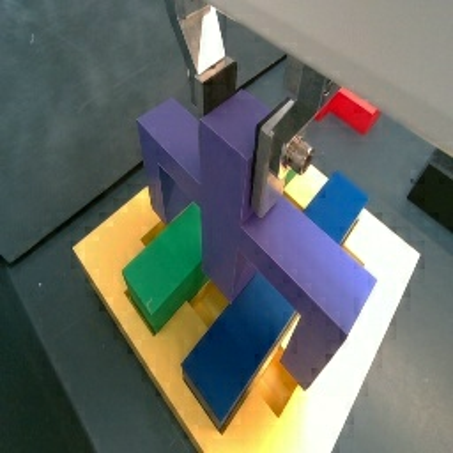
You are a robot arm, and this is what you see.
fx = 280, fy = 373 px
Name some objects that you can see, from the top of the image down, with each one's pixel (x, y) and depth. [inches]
red block: [360, 114]; 16.4 in
green block: [291, 174]; 11.4 in
blue block: [337, 206]; 9.7 in
green block: [167, 273]; 8.2 in
blue block: [225, 361]; 7.0 in
yellow board: [276, 414]; 8.9 in

